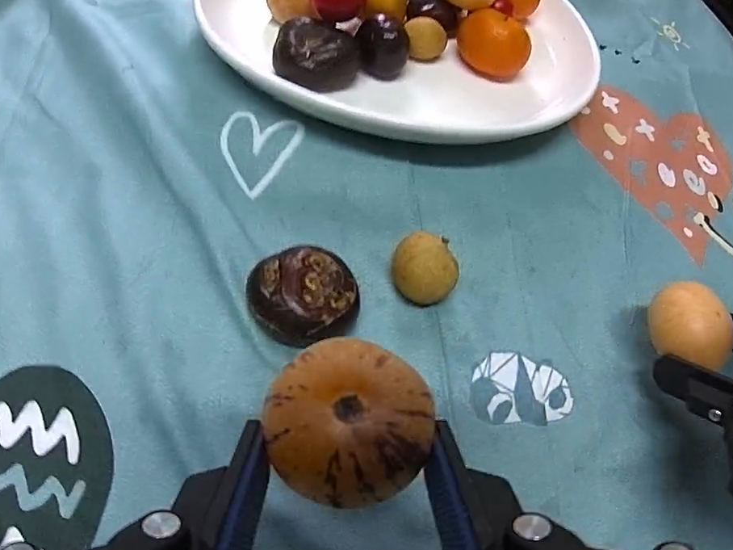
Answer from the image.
[request] Counting sideways only, which of the dark brown chestnut-like fruit near (303, 296) or the small yellow-tan fruit near (424, 266) sits farther from the right side of the frame?
[reply] the dark brown chestnut-like fruit
[request] If the arm must stay on the far side of the dark brown chestnut-like fruit near (303, 296) from the small yellow-tan fruit near (424, 266), which side of the dark brown chestnut-like fruit near (303, 296) should it be on, right or left?
[reply] left
[request] After a quarter turn clockwise of the image, which of the dark brown chestnut-like fruit near (303, 296) or the speckled orange-brown fruit near (349, 421) lies closer to the left edge?
[reply] the speckled orange-brown fruit
[request] First claim: the small yellow-tan fruit near (424, 266) is not nearer the camera than the speckled orange-brown fruit near (349, 421). Second claim: the speckled orange-brown fruit near (349, 421) is not nearer the camera than the small yellow-tan fruit near (424, 266). Which is accurate, the second claim or the first claim?
[reply] the first claim
